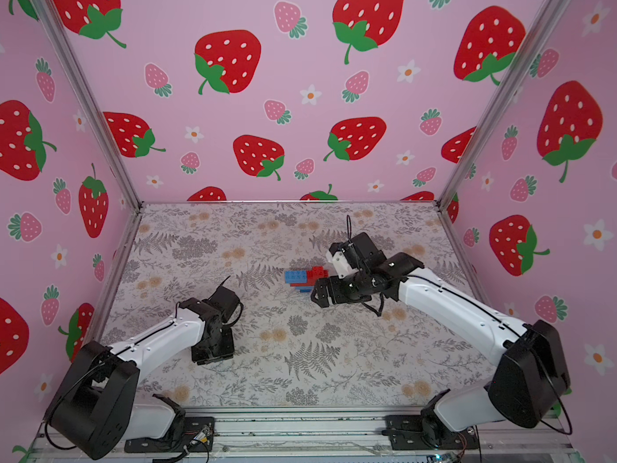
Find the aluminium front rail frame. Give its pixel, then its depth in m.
(396, 442), 0.739 m
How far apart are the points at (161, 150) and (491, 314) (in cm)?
101.5
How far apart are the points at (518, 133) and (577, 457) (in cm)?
80.0
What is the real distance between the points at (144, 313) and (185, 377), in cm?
23.5
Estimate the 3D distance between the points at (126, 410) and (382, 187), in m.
1.086
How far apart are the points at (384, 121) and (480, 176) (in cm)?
36.9
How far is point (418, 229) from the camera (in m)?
1.162
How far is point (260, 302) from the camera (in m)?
0.980
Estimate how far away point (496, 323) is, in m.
0.466
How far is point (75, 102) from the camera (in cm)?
91.0
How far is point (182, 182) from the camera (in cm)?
118.7
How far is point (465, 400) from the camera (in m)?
0.563
